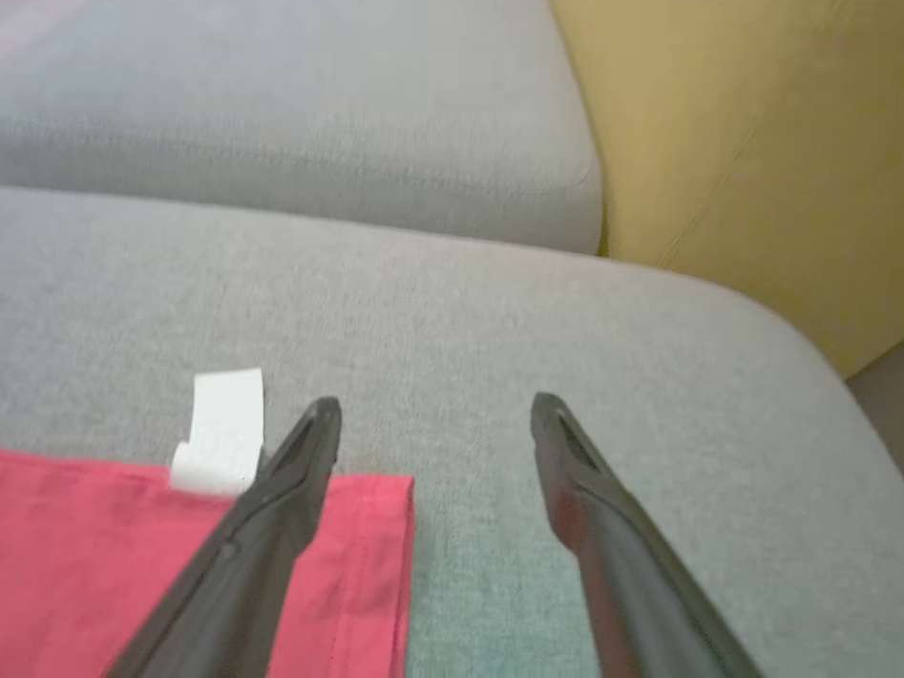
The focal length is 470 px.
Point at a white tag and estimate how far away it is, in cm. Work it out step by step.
Position in the image: (221, 429)
Endpoints: (191, 421), (264, 440)
Span in the image = √((264 - 191)² + (440 - 421)²) = 75 px
Real span ≈ 2.8 cm
Distance = focal length · real span / span in the image = 470 · 2.8 / 75 = 17.5 cm
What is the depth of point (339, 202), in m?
0.377
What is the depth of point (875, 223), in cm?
32.8
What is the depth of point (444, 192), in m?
0.377
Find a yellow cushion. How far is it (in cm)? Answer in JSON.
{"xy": [771, 135], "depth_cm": 30.2}
